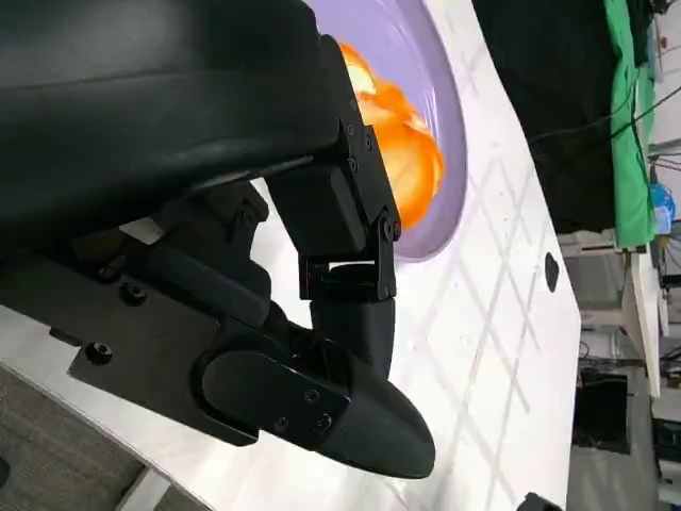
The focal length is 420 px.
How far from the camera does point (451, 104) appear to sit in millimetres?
344

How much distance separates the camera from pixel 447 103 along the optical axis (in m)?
0.344

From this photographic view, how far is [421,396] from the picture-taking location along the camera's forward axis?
312 millimetres
